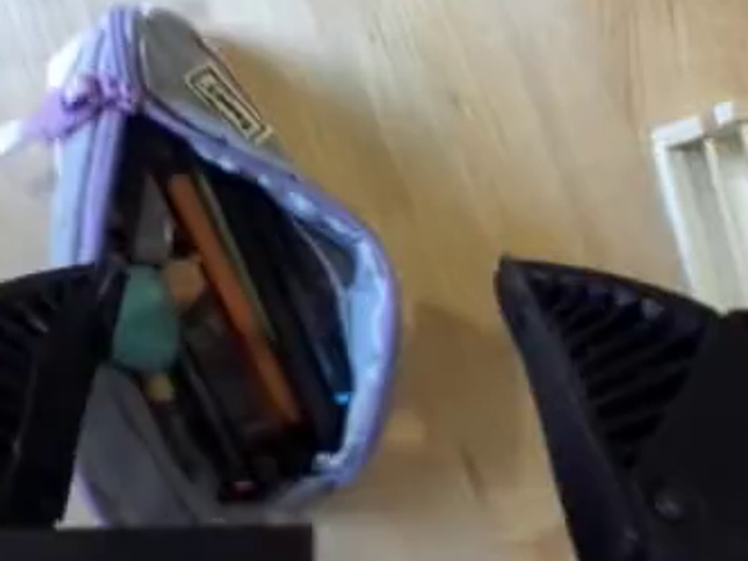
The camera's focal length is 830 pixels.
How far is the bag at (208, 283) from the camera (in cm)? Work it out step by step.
True size ≈ 21.2 cm
Opposite edges: (123, 8), (278, 510)
Size in pixels = √((278 - 123)² + (510 - 8)²) = 525 px
Distance = focal length · true size / size in pixels = 830 · 21.2 / 525 = 33.5 cm
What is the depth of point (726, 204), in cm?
39.3
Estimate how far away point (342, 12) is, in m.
0.402
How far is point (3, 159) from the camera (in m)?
0.378
